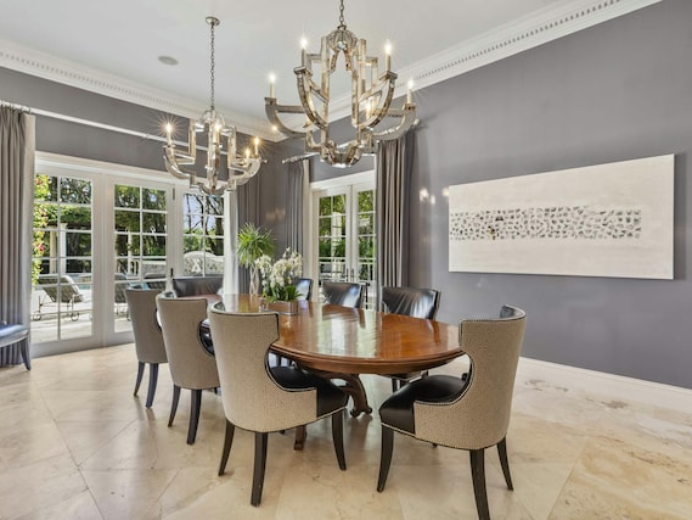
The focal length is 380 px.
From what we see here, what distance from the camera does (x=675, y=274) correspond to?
2.88 metres

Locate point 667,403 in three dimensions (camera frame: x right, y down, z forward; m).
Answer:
(2.51, 1.12, 2.92)

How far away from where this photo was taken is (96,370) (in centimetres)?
394

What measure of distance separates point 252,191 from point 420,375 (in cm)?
431

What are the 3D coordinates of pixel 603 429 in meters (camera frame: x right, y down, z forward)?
(1.79, 1.17, 2.61)

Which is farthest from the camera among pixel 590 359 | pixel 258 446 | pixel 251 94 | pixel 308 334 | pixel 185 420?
pixel 251 94

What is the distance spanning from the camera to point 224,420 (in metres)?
2.79

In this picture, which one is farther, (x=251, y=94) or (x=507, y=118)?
(x=251, y=94)

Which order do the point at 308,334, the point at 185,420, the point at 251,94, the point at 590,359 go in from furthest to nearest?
the point at 251,94 → the point at 590,359 → the point at 185,420 → the point at 308,334

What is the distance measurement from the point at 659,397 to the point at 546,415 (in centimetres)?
98

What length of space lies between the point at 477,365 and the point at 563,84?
3.04 m

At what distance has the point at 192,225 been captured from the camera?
5682 mm

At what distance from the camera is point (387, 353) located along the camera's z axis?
6.03 ft

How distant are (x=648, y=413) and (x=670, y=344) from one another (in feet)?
1.86

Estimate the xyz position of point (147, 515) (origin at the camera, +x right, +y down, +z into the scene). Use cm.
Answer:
(-92, 118, 177)

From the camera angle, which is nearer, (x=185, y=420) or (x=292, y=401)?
(x=292, y=401)

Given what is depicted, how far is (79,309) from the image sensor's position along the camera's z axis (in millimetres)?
4708

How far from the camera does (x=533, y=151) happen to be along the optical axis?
3593mm

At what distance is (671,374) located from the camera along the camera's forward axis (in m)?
2.93

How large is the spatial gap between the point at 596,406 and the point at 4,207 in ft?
19.2

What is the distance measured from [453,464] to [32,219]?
4.83 m

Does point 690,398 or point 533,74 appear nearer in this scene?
point 690,398

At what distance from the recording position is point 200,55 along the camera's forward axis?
409 cm
